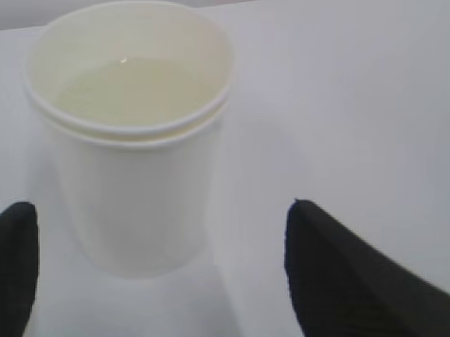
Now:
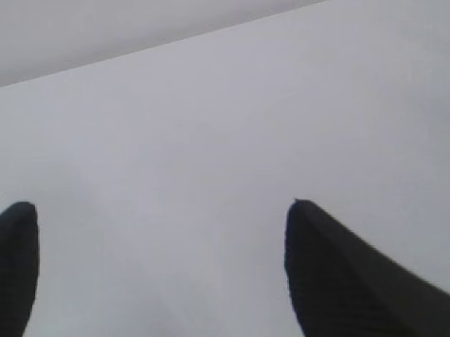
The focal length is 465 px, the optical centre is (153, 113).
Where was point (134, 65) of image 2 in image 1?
[311, 7]
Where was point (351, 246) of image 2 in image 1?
on the gripper
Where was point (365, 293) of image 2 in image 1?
on the gripper
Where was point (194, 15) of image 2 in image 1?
out of view
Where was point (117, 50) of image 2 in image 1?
out of view
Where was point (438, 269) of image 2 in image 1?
out of view
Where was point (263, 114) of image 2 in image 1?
out of view
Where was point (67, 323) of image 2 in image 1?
[255, 256]
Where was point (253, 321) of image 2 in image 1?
out of view
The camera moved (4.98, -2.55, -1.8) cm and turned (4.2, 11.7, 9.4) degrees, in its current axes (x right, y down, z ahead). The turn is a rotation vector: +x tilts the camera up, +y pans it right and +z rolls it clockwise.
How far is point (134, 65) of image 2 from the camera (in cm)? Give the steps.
In image 1: (311, 7)
Lens distortion: small
With the camera's turn undone = (311, 7) rotated by (-4.2, -11.7, -9.4) degrees = (194, 31)
Disparity in x = 194 - 134 = 60 px
Pixels from centre = 194 - 153 = 41 px
Depth = (focal length × move right - pixels from centre × move ahead) / disparity = (465 × 4.98 - 41 × (-1.8)) / 60 = (2315.7 - (-73.8)) / 60 = 2389.5 / 60 = 39.8 cm
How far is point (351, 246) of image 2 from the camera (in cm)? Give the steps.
In image 1: it moves with the camera, so can't triangulate
Estimated depth ≈ 9.0 cm
